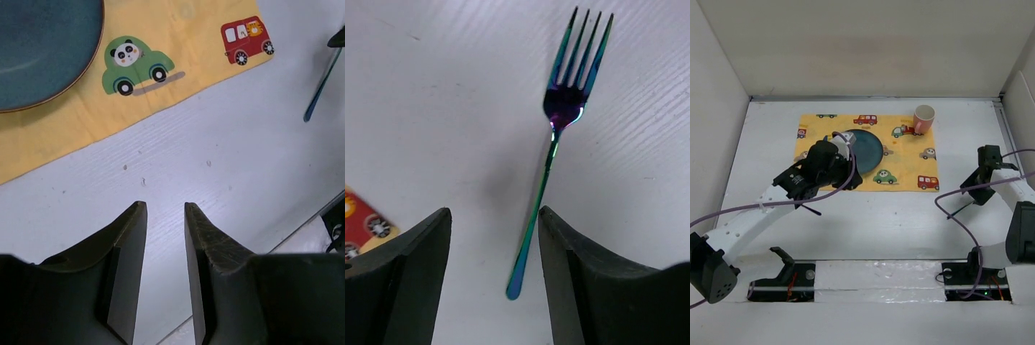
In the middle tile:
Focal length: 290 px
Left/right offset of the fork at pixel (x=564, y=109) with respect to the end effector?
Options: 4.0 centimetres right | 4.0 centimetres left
4.0 centimetres right

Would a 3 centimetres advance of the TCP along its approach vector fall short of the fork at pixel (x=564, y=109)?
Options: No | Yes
Yes

